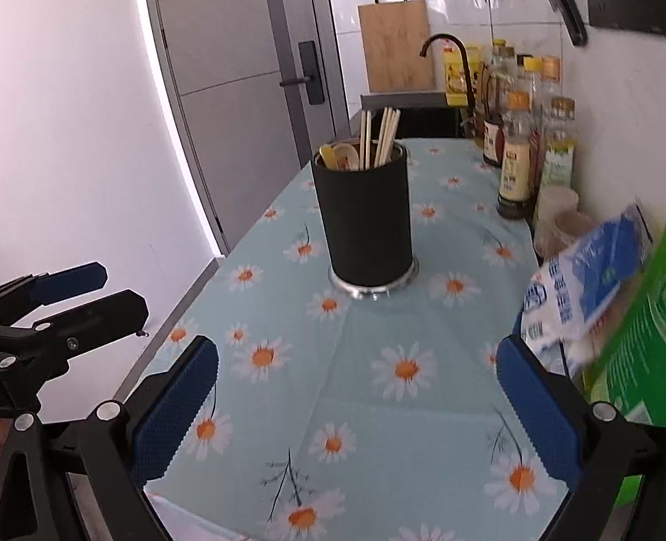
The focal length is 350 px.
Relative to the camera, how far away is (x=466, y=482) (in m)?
0.224

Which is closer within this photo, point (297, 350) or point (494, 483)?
point (494, 483)

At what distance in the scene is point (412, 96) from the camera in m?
1.174

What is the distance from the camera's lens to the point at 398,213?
14.59 inches

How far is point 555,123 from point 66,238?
63.77 inches

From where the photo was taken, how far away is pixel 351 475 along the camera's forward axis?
25.1cm

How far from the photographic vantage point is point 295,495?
243 mm

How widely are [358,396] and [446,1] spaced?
1289 mm

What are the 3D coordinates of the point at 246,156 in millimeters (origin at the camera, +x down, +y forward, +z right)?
(-554, 1608, -434)

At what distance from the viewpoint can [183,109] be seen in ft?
4.963

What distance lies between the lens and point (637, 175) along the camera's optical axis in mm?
229

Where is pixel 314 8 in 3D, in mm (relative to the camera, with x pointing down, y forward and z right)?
(-1019, 1067, -91)

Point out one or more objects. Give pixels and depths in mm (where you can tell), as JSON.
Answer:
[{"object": "grey door", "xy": [241, 16], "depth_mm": 1154}, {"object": "plain white wall", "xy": [32, 67]}]

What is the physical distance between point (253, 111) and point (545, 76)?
4.435 ft

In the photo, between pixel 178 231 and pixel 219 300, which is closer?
pixel 219 300

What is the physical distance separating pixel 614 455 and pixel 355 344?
1.058ft

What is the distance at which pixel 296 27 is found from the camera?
1.143 metres

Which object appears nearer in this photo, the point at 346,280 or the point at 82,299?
the point at 346,280
